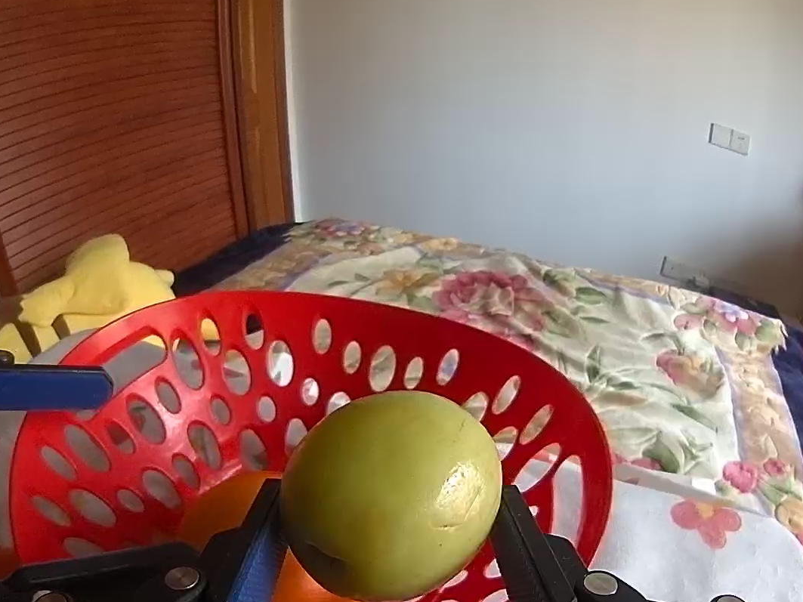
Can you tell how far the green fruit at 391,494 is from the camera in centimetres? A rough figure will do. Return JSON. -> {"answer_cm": 9}
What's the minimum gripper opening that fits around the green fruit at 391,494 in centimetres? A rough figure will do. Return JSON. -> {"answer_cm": 5}
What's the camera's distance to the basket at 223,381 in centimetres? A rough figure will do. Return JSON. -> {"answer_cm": 26}
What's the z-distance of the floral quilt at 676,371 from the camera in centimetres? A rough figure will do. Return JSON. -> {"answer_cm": 80}
